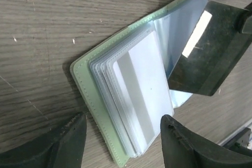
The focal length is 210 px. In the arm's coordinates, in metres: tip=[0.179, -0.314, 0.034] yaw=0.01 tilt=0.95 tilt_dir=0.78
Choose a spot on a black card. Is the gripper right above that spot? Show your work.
Black card: at (212, 58)
Going straight down, the gripper lands at: (112, 115)
Error right in the picture ≈ 0.082 m
Error up in the picture ≈ 0.038 m
Picture right, in the arm's axes = (cos(yaw), sin(yaw)) = (cos(0.01), sin(0.01)) = (1.000, 0.010)
Picture up, in the arm's axes = (-sin(yaw), cos(yaw)) = (-0.010, 1.000)
Move = error right × picture right + error up × picture up = 0.082 × (1.000, 0.010) + 0.038 × (-0.010, 1.000) = (0.082, 0.039) m
Target = tip + move = (0.179, -0.314) + (0.082, 0.039) = (0.261, -0.275) m
Length of the move = √(0.082² + 0.039²) = 0.091 m
Lined up (within 0.02 m)? 0.091 ≥ 0.02, so no
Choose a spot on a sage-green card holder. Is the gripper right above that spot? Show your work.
Sage-green card holder: at (133, 92)
Going straight down, the gripper lands at: (112, 115)
Error right in the picture ≈ 0.016 m
Error up in the picture ≈ 0.016 m
Picture right, in the arm's axes = (cos(yaw), sin(yaw)) = (cos(0.01), sin(0.01)) = (1.000, 0.010)
Picture up, in the arm's axes = (-sin(yaw), cos(yaw)) = (-0.010, 1.000)
Move = error right × picture right + error up × picture up = 0.016 × (1.000, 0.010) + 0.016 × (-0.010, 1.000) = (0.016, 0.016) m
Target = tip + move = (0.179, -0.314) + (0.016, 0.016) = (0.195, -0.298) m
Length of the move = √(0.016² + 0.016²) = 0.023 m
Lined up (within 0.02 m)? 0.023 ≥ 0.02, so no
